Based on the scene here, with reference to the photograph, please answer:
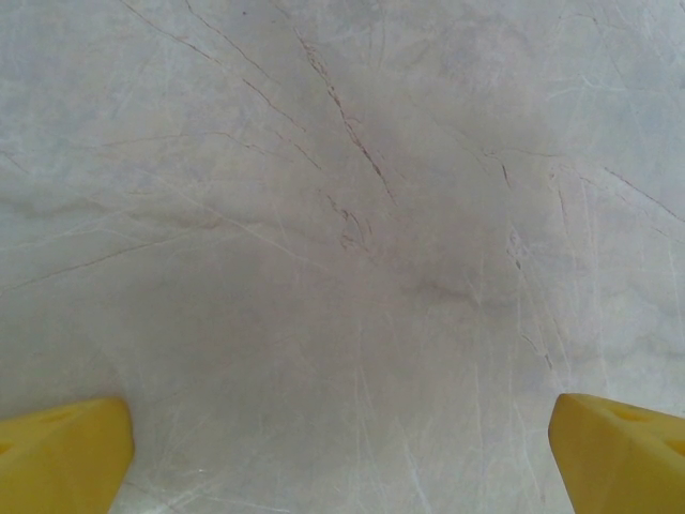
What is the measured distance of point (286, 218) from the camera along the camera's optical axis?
10.3 centimetres

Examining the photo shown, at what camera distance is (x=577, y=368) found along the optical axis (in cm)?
13.3

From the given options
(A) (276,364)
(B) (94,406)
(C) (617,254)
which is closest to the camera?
(B) (94,406)

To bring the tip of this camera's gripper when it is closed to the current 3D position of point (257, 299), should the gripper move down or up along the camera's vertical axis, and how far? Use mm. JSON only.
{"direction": "up", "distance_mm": 25}

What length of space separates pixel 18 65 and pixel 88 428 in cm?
7.5

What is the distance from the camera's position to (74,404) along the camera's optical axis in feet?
0.28

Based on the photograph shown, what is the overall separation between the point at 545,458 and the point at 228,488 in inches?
3.75

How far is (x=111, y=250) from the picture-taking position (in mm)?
91

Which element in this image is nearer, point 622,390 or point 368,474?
point 368,474

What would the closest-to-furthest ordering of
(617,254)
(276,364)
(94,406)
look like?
(94,406)
(276,364)
(617,254)

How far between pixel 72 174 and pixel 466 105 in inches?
3.99

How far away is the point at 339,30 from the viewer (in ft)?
0.35

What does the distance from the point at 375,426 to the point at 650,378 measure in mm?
103

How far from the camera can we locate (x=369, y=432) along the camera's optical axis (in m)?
0.11

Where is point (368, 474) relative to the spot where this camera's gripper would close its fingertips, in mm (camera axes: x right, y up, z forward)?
(8, -22, 18)

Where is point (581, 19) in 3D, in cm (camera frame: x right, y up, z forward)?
(7.8, 7.6, 13.3)

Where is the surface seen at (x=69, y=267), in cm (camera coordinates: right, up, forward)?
(-5.7, -0.2, 8.9)

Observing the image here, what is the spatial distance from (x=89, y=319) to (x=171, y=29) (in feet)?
0.22

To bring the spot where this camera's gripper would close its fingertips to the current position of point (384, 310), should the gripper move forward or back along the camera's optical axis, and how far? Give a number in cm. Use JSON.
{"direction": "forward", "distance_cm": 1.9}

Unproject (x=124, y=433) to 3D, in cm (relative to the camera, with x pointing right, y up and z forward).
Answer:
(-4.6, -3.8, 9.1)

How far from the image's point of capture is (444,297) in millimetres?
117

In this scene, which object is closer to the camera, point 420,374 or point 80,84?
point 80,84

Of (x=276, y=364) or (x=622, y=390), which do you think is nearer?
(x=276, y=364)

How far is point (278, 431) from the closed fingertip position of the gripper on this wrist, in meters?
0.02

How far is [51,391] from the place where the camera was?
0.09 m

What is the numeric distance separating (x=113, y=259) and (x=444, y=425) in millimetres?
96

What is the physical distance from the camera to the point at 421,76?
115mm
